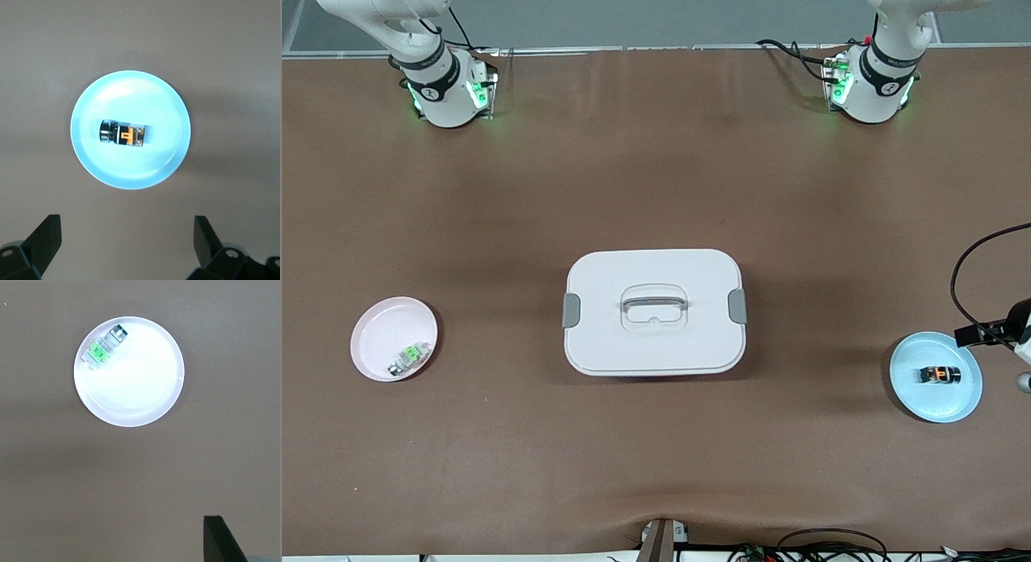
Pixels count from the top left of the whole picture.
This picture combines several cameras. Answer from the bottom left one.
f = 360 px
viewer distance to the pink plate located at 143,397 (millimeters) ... 615
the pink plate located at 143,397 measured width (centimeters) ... 19
